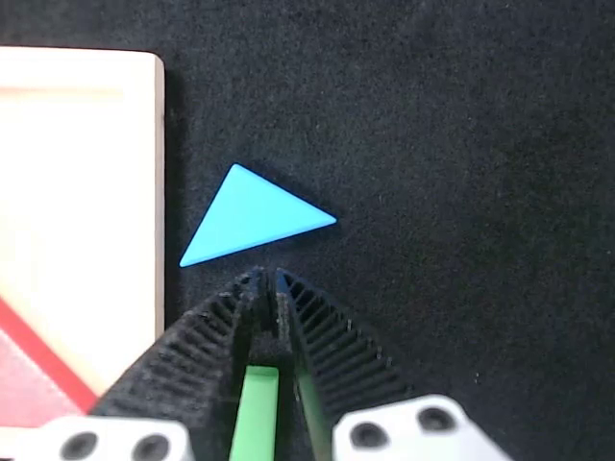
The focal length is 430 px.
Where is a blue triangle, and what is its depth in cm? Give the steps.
Position in the image: (251, 213)
Edges: (235, 164), (258, 244)
Apparent span = √((258 - 235)² + (244 - 164)²) = 83 px
True span ≈ 2.4 cm
Depth = focal length × true span / apparent span = 430 × 2.4 / 83 = 12.4 cm
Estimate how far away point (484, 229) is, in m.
0.14
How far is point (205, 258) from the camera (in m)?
0.13
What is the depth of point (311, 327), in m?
0.11
